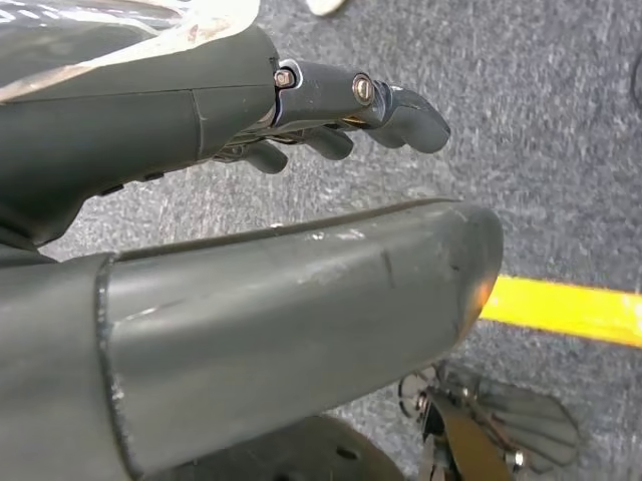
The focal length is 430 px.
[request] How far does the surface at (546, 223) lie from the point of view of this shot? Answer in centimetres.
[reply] 59.4 cm
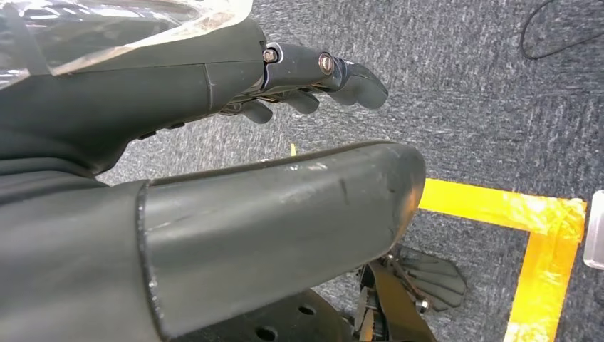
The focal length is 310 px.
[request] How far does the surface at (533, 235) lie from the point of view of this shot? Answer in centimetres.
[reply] 52.3 cm
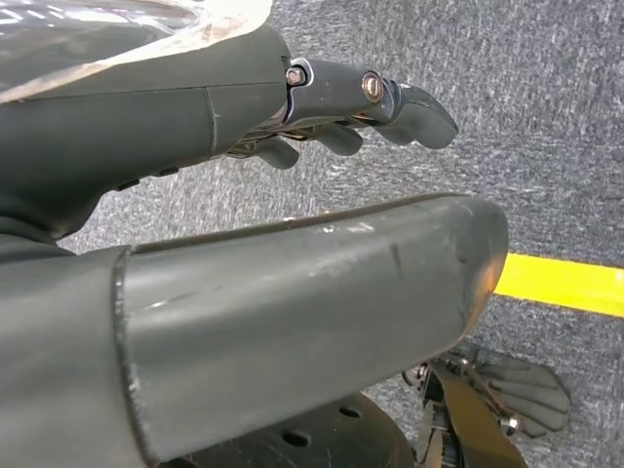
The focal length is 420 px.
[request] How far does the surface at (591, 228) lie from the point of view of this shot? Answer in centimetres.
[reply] 54.5 cm
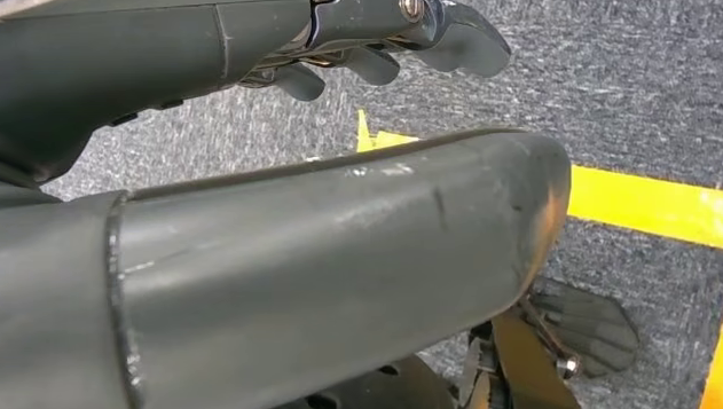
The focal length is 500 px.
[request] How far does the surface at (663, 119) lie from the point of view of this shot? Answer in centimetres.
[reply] 55.5 cm
